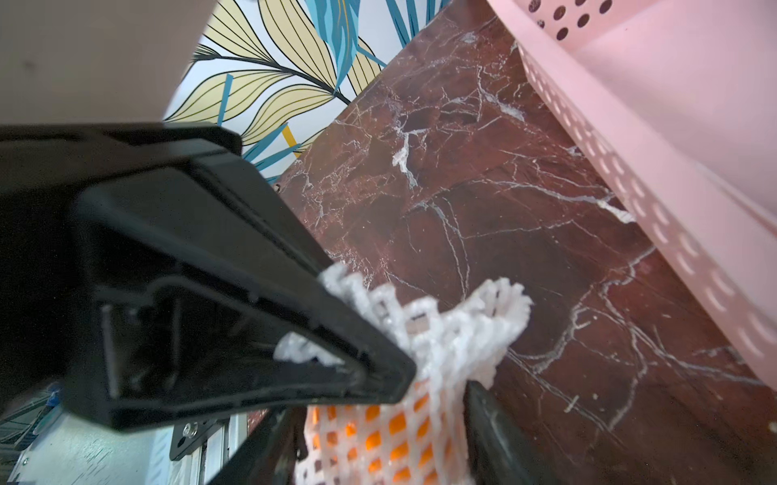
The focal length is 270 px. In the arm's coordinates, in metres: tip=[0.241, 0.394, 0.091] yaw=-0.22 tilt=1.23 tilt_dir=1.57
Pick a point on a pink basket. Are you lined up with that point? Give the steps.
Pink basket: at (654, 76)
Going straight down, the gripper lands at: (383, 394)
Gap right in the picture ≈ 0.168 m
Gap up in the picture ≈ 0.170 m
Picture right, in the arm's axes = (cos(yaw), sin(yaw)) = (cos(-0.22), sin(-0.22)) = (0.976, -0.218)
Picture up, in the arm's axes = (-sin(yaw), cos(yaw)) = (0.218, 0.976)
Move = gap right · picture right + gap up · picture up = 0.168 · (0.976, -0.218) + 0.170 · (0.218, 0.976) = (0.201, 0.129) m
Goal = tip + move = (0.241, 0.394) + (0.201, 0.129) = (0.442, 0.523) m
Distance to move = √(0.201² + 0.129²) = 0.239 m
Lined up (within 0.02 m)? 0.239 ≥ 0.02, so no
